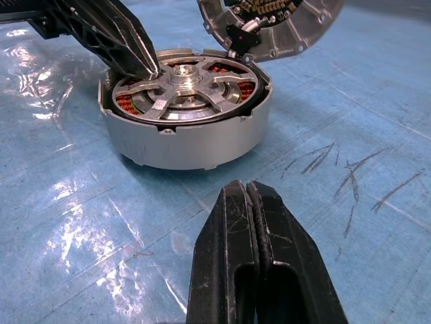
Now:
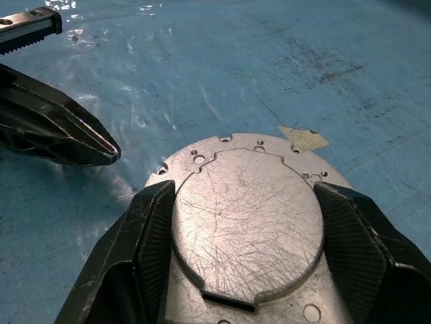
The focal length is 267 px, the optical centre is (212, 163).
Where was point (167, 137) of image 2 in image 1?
hidden
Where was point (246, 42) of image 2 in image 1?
[182, 22]
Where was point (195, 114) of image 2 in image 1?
hidden
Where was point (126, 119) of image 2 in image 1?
[89, 66]
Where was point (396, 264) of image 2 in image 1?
on the gripper
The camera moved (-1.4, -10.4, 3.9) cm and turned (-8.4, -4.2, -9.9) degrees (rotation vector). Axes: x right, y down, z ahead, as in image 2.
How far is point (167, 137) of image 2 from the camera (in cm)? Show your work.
Match in image 1: hidden, so can't triangulate
Estimated depth: about 17.6 cm
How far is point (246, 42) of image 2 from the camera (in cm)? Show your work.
Match in image 1: (182, 22)
Lens distortion: small
Corrected for the turn = (182, 22) rotated by (8.4, 4.2, 9.9) degrees = (230, -34)
Parallax in y = -34 - 42 = -76 px
Pixels from centre = -34 - 163 = -197 px
Depth = (focal length * move down - pixels from centre * move ahead) / parallax = (267 * (-10.4) - (-197) * 3.9) / (-76) = (-2776.8 - (-768.3)) / (-76) = -2008.5 / (-76) = 26.4 cm
